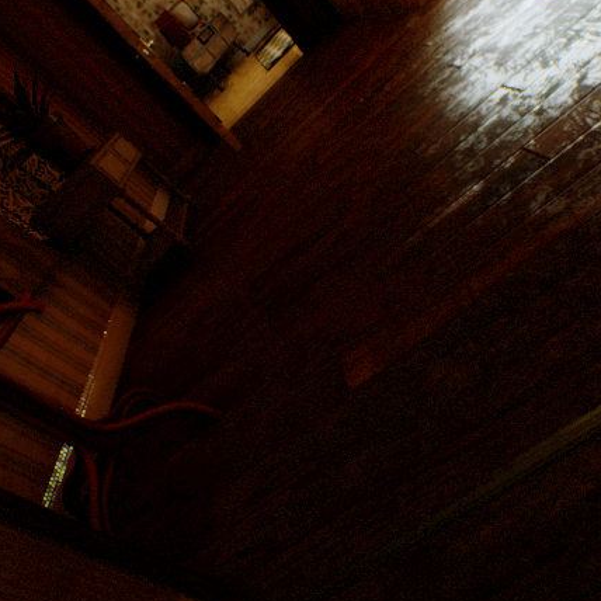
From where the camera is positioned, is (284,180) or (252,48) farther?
(252,48)

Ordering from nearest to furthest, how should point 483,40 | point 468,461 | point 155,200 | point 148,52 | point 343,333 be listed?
point 468,461 → point 343,333 → point 483,40 → point 148,52 → point 155,200

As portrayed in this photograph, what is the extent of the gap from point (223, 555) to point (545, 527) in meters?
0.80

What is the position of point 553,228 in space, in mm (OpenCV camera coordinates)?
(623, -183, 1114)

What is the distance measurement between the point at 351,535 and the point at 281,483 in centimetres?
28

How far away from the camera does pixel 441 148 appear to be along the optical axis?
1.69 m

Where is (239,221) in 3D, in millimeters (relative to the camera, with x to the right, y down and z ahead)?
(-388, -508, 2783)

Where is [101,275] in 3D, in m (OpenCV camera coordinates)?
(-1.34, -0.17, 2.99)

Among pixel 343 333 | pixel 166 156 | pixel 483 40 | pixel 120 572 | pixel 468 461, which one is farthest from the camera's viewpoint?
pixel 166 156

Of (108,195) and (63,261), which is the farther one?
(63,261)

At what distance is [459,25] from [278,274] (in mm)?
1672

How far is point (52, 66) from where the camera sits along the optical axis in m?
4.32

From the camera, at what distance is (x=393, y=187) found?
68.9 inches

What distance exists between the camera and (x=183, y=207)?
131 inches

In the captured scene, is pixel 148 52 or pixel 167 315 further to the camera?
pixel 148 52

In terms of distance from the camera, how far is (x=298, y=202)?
91.1 inches

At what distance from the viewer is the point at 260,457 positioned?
135 centimetres

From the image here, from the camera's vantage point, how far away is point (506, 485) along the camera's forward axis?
85 cm

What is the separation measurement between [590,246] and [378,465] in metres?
0.68

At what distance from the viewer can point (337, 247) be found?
1765 millimetres

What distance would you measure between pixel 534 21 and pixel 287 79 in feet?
10.7

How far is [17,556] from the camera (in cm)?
72

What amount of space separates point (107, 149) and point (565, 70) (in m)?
2.48
